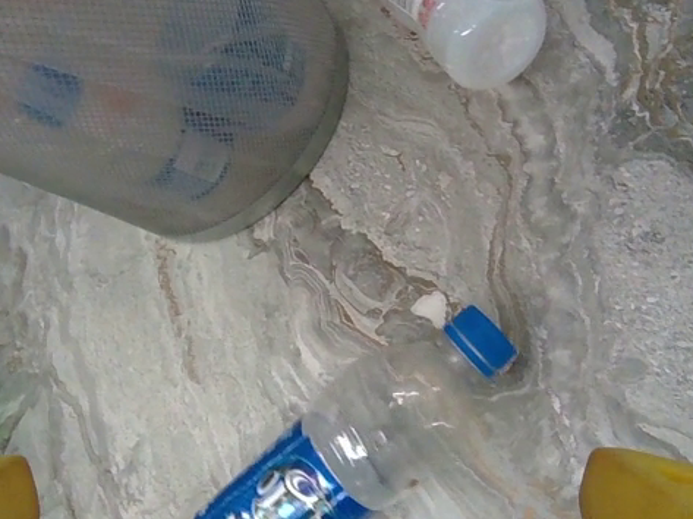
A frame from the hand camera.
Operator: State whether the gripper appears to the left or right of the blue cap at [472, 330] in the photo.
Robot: Left.
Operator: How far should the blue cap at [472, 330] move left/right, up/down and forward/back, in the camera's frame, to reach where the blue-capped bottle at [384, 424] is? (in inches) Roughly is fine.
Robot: Left: 1 inch, down: 2 inches and forward: 1 inch.
